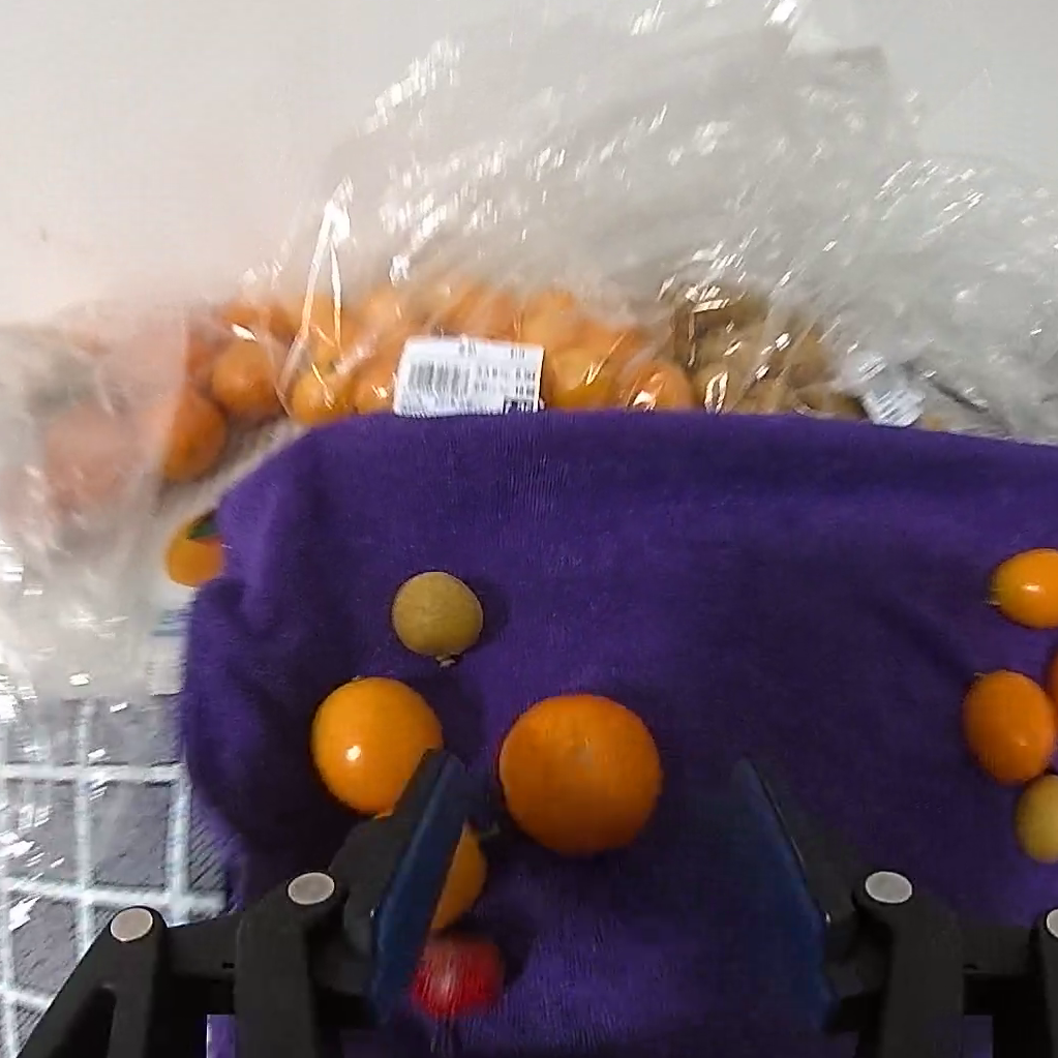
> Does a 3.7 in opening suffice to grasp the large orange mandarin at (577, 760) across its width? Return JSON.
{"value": true}
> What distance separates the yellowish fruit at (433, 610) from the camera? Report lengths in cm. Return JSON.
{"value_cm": 17.5}
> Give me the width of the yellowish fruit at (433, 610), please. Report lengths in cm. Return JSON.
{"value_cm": 2.7}
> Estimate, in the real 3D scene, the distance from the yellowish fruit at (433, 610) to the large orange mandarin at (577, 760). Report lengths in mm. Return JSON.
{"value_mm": 61}
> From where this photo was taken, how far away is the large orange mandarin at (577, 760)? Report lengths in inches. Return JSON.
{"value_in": 5.8}
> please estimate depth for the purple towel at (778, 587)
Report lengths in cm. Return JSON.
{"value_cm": 21.2}
